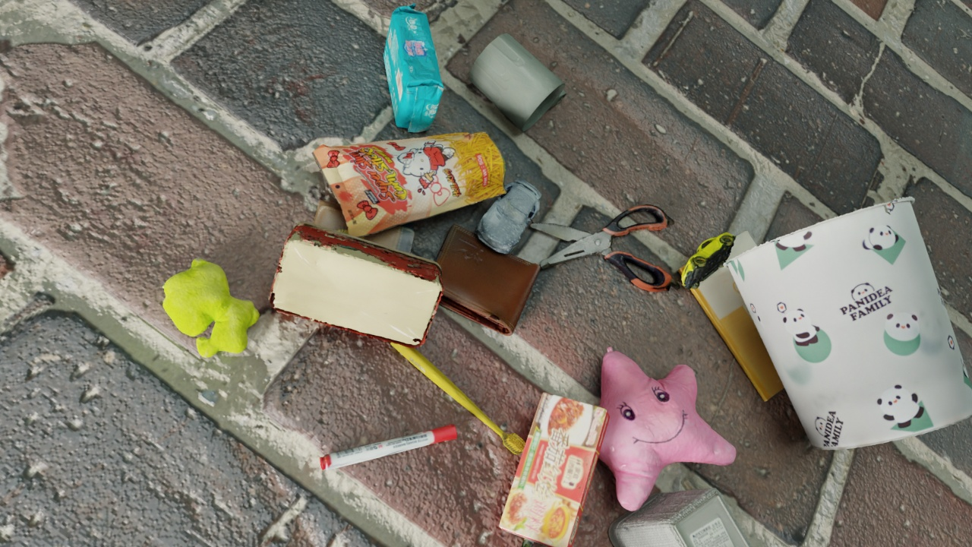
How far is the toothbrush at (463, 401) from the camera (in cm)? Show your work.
Edges: (400, 344), (522, 452)
Actual size parallel to the image plane ≈ 18.0 cm
Apparent size = √((522 - 400)² + (452 - 344)²) = 163 px
Focal length ≈ 700 px
Depth = focal length × actual size / apparent size = 700 × 18.0 / 163 = 77.3 cm
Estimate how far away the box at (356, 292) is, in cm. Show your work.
Edges: (278, 260), (438, 306)
Actual size parallel to the image plane ≈ 17.4 cm
Apparent size = √((438 - 278)² + (306 - 260)²) = 166 px
Depth = focal length × actual size / apparent size = 700 × 17.4 / 166 = 73.4 cm
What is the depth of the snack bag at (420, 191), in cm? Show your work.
Edges: (328, 186), (505, 170)
Actual size parallel to the image plane ≈ 20.9 cm
Apparent size = √((505 - 328)² + (186 - 170)²) = 178 px
Depth = focal length × actual size / apparent size = 700 × 20.9 / 178 = 82.2 cm
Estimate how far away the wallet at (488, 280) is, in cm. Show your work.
Edges: (436, 258), (526, 301)
Actual size parallel to the image plane ≈ 11.9 cm
Apparent size = √((526 - 436)² + (301 - 258)²) = 100 px
Depth = focal length × actual size / apparent size = 700 × 11.9 / 100 = 83.3 cm
